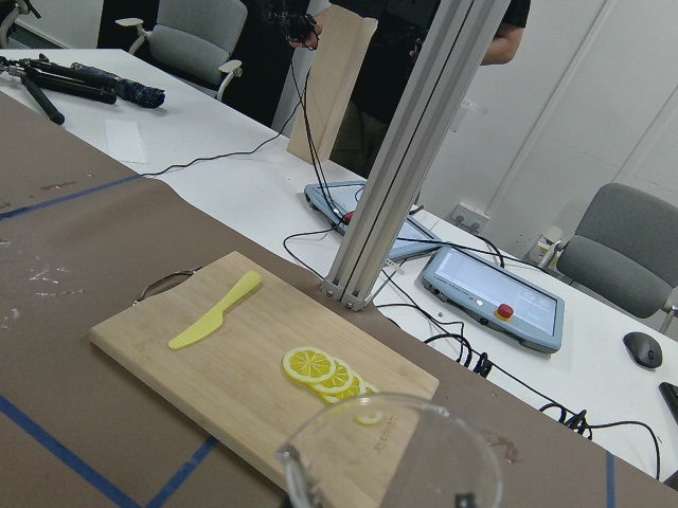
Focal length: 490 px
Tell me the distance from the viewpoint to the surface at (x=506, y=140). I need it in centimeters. 236.0 centimeters
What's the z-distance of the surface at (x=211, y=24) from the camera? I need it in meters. 2.493 meters
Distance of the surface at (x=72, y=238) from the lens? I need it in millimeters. 625 millimeters
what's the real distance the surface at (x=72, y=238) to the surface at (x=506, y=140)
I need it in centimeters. 214.3 centimeters
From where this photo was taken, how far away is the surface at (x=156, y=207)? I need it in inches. 29.1 inches
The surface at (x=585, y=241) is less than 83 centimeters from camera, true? no
